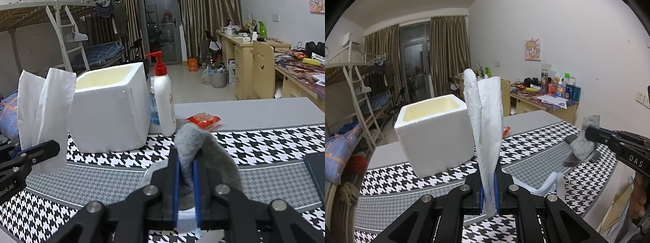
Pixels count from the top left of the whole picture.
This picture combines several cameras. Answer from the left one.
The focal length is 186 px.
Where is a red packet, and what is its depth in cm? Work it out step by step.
Position in the image: (203, 119)
Endpoints: (189, 117), (218, 124)
Size in the image = √((218 - 189)² + (124 - 117)²) = 30 px
Physical size ≈ 7.7 cm
Distance = focal length × physical size / size in the image = 186 × 7.7 / 30 = 47.7 cm
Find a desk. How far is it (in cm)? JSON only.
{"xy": [321, 88], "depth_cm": 61.4}
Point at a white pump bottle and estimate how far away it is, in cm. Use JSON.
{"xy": [163, 96], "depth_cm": 39.7}
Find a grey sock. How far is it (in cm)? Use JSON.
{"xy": [200, 143], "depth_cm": 10.8}
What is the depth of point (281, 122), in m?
0.443
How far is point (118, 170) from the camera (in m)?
0.346
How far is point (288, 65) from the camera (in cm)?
93.8
